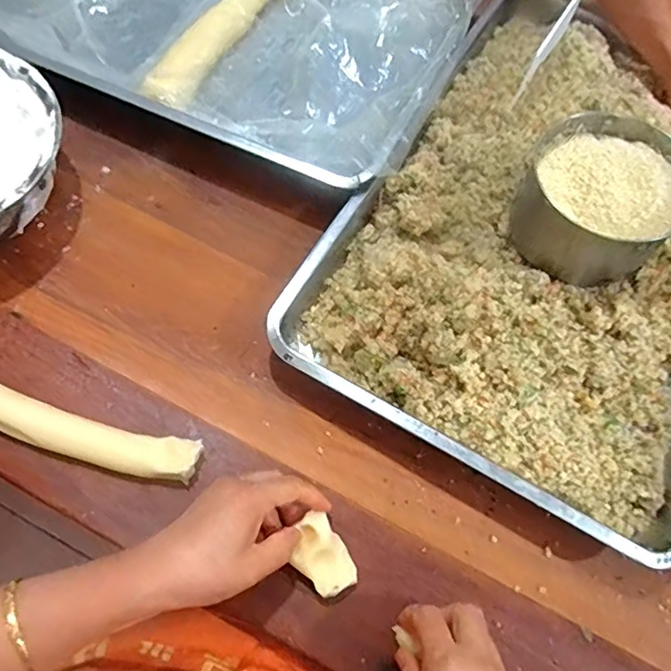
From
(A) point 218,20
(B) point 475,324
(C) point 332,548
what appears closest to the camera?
(C) point 332,548

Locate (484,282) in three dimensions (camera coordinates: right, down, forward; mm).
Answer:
(137, -48, 500)

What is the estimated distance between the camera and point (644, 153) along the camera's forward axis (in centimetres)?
49.8

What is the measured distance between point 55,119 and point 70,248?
117 millimetres

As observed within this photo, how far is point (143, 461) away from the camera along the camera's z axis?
17.38 inches

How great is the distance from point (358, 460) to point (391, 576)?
0.325ft

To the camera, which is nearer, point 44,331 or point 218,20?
point 44,331

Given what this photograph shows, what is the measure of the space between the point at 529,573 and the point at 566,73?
0.505 meters

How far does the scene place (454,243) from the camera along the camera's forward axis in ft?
1.763

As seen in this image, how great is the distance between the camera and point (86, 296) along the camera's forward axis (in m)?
0.518

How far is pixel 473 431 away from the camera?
46.3cm

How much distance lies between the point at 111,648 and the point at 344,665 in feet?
0.614

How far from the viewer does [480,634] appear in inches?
14.28

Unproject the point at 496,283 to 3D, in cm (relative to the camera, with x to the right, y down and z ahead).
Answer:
(14.8, -4.7, 50.3)

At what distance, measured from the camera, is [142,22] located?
2.169ft

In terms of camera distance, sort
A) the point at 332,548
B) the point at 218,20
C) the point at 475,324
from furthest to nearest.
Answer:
1. the point at 218,20
2. the point at 475,324
3. the point at 332,548

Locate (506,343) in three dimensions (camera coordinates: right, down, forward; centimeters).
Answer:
(15.1, 0.8, 47.9)

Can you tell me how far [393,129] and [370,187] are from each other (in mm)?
72

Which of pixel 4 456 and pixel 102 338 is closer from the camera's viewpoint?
pixel 4 456

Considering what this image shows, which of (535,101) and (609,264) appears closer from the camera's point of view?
(609,264)

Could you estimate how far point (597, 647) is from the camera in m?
0.427

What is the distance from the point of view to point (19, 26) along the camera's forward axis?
644 mm

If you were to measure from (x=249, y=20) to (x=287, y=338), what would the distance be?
421 millimetres
